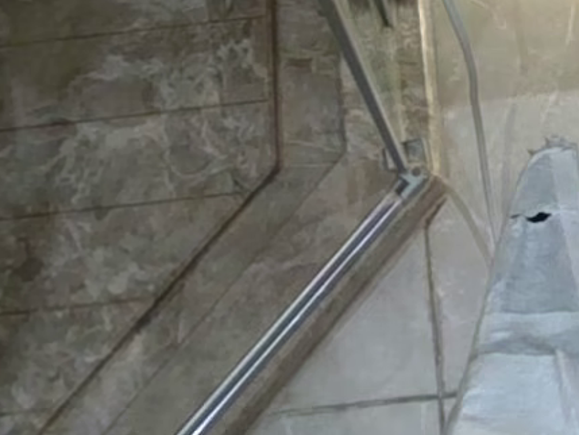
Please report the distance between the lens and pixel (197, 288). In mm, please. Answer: The camera sees pixel (197, 288) at a depth of 747 millimetres.
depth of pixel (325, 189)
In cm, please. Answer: Measured from the camera, pixel (325, 189) is 73.7 centimetres away.
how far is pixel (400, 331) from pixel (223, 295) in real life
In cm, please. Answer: The vector from pixel (223, 295) to pixel (400, 331) has a length of 14.4 centimetres.
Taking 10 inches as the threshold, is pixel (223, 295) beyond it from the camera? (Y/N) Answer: Y.
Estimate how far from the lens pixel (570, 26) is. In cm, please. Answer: Pixel (570, 26) lies at roughly 74.5 centimetres from the camera.
